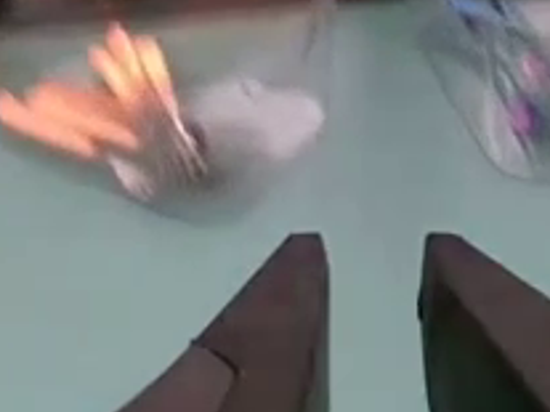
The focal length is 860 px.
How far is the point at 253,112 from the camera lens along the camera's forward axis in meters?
0.62

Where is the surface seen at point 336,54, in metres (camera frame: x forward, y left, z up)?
(0.684, -0.049, 0.121)

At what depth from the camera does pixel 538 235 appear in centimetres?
50.1

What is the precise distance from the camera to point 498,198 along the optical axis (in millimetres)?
529

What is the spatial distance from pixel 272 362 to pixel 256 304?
0.01 m

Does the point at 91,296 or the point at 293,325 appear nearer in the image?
the point at 293,325

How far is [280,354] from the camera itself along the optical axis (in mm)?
76

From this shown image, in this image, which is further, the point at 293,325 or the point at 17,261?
the point at 17,261

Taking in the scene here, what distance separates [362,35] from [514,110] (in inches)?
6.37

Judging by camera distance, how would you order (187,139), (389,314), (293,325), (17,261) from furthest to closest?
(187,139) > (17,261) > (389,314) > (293,325)

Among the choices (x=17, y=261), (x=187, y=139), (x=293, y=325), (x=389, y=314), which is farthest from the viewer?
(x=187, y=139)

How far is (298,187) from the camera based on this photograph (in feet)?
1.83

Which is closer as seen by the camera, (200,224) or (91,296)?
(91,296)

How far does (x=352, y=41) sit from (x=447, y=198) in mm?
211

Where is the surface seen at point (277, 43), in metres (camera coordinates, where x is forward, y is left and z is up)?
(0.704, -0.002, 0.134)

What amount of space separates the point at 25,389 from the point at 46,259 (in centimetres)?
10.0

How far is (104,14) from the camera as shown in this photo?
763 millimetres

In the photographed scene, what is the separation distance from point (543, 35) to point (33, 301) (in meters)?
0.43

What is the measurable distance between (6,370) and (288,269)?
40.4 centimetres

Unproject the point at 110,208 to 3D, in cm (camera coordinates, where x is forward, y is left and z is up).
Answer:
(56.2, 10.6, -0.1)

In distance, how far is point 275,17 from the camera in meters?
0.74

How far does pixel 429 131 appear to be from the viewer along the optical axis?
59.1 centimetres

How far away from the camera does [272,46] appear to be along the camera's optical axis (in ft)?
2.30
